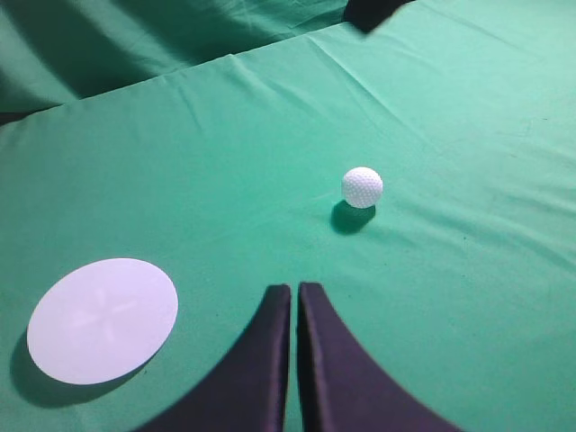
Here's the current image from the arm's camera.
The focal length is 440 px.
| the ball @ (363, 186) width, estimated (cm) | 3 |
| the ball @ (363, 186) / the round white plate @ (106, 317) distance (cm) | 21 |
